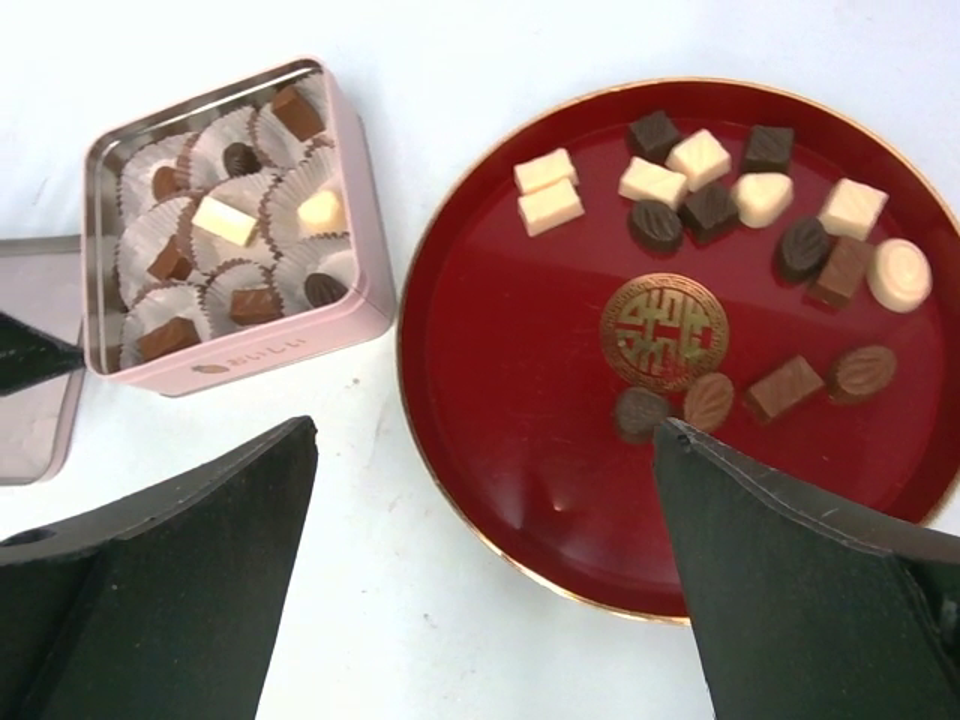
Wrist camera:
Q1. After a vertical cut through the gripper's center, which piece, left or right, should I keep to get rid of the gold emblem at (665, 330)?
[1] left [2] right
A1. [1] left

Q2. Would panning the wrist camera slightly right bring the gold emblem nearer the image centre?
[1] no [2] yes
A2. [2] yes

